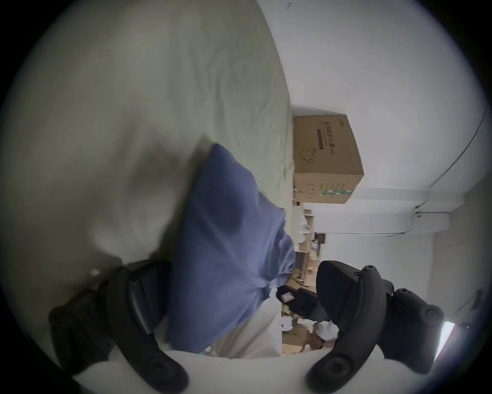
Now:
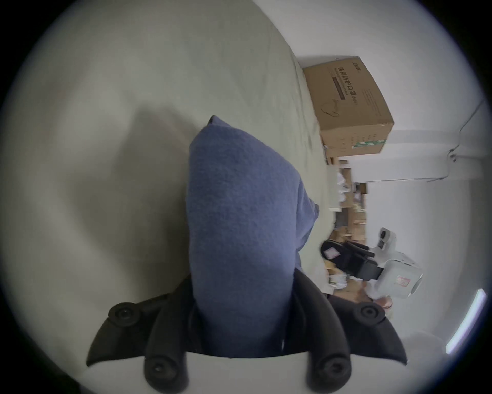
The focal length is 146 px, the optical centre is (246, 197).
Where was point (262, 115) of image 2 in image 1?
[258, 120]
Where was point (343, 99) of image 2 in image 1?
[321, 149]
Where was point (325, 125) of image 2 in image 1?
[300, 168]
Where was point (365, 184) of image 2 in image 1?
[324, 234]
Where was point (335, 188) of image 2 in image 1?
[297, 227]
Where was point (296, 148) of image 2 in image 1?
[274, 166]
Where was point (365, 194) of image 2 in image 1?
[323, 244]
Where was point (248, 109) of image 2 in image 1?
[251, 108]
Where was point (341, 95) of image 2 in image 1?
[320, 145]
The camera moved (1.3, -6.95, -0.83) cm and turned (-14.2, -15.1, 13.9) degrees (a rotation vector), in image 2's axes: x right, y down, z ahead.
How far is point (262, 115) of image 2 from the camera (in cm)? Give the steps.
In image 1: (258, 120)
Lens distortion: too large to triangulate
Depth ≈ 18.1 cm
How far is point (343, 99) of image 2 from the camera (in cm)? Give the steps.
In image 1: (321, 149)
Lens distortion: too large to triangulate
Depth ≈ 63.3 cm
